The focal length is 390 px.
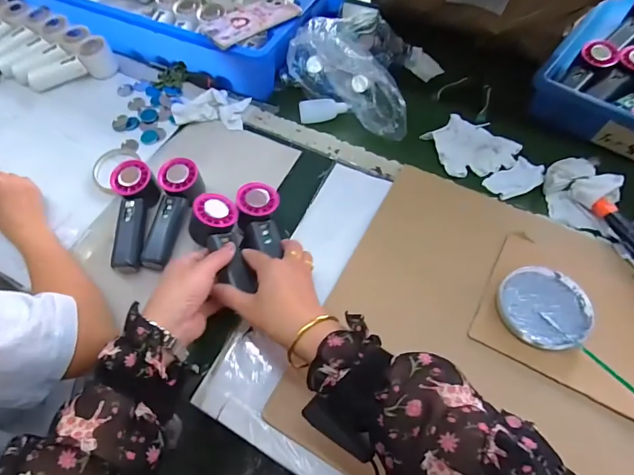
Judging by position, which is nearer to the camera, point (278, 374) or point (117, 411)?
point (117, 411)

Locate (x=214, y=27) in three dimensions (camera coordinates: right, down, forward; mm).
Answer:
(-168, -344, 621)

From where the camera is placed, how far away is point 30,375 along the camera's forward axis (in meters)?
0.36

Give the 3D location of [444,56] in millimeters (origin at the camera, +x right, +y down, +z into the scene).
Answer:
(253, -363, 791)

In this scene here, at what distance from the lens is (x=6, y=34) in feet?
2.36

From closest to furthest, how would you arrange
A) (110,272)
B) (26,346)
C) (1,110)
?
1. (26,346)
2. (110,272)
3. (1,110)

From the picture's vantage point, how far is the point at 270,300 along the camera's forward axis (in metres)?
0.39

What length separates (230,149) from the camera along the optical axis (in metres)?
0.63

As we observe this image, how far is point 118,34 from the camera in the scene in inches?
27.97

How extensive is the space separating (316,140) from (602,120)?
438 millimetres

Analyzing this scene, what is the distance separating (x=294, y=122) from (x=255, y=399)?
44.6 centimetres

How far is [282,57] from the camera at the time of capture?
0.68 meters

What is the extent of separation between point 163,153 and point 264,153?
0.551 ft

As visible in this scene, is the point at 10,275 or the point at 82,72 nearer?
the point at 10,275

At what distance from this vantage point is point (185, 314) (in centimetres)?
37.9

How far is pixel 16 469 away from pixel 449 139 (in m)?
0.67

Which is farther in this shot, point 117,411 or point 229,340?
point 229,340

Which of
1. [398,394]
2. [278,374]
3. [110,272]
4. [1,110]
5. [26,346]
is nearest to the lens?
[398,394]

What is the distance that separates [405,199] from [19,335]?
1.638 ft

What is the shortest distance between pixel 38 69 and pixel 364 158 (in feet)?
2.04

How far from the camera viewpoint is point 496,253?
20.86 inches

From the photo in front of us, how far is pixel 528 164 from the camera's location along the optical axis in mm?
626

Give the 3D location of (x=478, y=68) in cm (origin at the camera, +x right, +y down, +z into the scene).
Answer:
(31.2, -33.0, 77.5)
